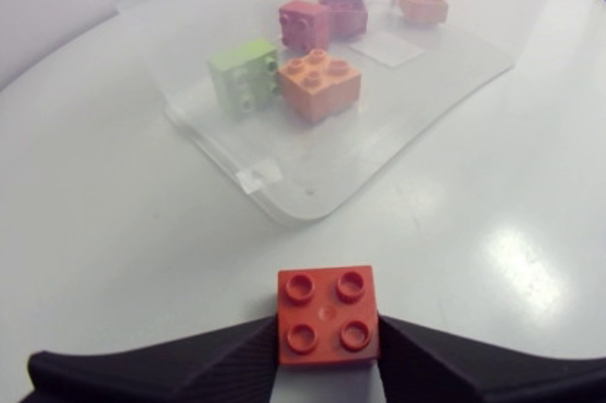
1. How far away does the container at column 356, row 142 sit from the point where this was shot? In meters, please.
Around 0.162 m
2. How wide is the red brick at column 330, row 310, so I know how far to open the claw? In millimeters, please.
Around 31 mm
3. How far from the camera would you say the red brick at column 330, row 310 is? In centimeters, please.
Around 9.8 cm
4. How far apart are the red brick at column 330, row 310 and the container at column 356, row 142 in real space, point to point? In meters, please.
Around 0.095 m
